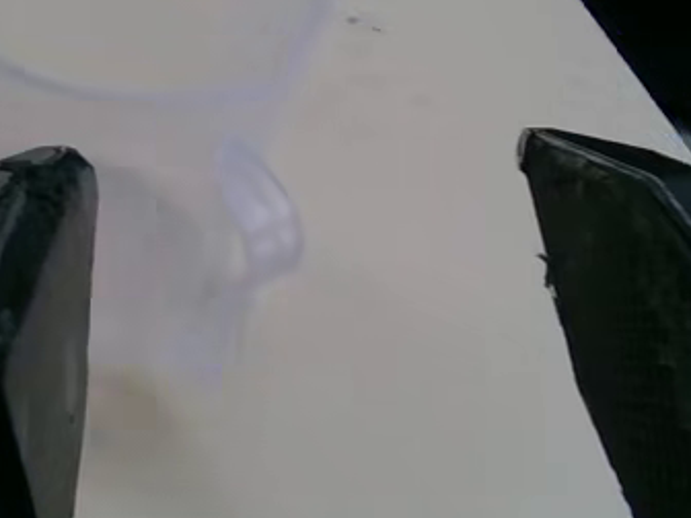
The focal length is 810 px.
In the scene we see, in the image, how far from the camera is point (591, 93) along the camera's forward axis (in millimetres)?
331

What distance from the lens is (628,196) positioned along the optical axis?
3.12 inches

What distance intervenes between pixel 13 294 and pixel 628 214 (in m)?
0.056

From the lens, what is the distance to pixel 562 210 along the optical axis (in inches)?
3.73

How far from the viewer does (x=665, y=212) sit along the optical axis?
0.074 meters

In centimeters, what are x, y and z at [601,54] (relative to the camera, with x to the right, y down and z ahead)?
(10.8, -8.7, 35.5)

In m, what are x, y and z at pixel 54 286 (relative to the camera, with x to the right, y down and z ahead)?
(-0.026, 0.003, 0.069)

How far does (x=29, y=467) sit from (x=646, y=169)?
61 millimetres

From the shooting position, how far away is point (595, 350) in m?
0.087

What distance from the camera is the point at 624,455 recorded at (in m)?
0.081

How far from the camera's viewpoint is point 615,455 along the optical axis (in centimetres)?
8.3

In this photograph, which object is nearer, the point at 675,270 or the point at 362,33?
the point at 675,270

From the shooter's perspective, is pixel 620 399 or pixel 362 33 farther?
pixel 362 33

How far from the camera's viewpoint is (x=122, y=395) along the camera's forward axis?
18.9 centimetres

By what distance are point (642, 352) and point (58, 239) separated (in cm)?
5.4

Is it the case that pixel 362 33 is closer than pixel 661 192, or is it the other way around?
pixel 661 192

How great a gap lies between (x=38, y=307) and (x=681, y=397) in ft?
0.176
